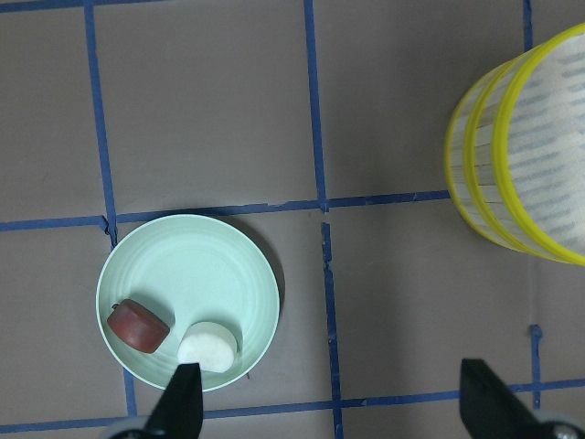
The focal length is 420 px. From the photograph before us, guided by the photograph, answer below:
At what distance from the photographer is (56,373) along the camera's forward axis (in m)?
0.494

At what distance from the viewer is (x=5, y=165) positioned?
0.474m

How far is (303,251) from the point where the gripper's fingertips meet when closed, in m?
0.330

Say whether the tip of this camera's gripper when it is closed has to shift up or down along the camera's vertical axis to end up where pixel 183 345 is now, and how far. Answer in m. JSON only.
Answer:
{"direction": "down", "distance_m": 0.076}

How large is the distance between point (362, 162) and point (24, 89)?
38.5 centimetres

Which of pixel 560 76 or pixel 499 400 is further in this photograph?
pixel 560 76

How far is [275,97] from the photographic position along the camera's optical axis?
18.68 inches

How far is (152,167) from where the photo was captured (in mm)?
478

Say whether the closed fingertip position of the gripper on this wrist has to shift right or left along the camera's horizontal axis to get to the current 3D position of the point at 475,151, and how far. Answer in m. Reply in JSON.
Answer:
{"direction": "right", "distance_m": 0.160}

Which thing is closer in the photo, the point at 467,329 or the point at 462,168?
the point at 462,168

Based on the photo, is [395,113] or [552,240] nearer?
[552,240]

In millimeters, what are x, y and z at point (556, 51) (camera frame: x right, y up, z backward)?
(236, 153, -380)

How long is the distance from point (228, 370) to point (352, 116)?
0.318 m

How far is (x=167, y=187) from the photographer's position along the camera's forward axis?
480 millimetres

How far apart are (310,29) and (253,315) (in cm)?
32.8

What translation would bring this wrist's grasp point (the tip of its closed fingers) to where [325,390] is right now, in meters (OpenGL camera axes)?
(0.024, -0.143, -0.343)

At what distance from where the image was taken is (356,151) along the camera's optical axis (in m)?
0.481

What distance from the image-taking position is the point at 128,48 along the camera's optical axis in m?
0.467

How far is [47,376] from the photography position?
494mm

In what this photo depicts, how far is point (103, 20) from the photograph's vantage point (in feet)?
1.524

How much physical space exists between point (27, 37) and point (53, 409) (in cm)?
42.5

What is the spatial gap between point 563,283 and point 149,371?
49.0 cm

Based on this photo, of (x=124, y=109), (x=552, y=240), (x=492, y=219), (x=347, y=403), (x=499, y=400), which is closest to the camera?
(x=499, y=400)

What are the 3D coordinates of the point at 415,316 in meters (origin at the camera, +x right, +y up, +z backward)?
(0.141, -0.112, -0.497)

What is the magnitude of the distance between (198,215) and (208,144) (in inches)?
3.18

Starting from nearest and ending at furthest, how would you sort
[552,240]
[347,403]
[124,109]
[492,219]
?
[552,240] < [492,219] < [124,109] < [347,403]

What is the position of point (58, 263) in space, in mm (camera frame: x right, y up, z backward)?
(-270, -49, -484)
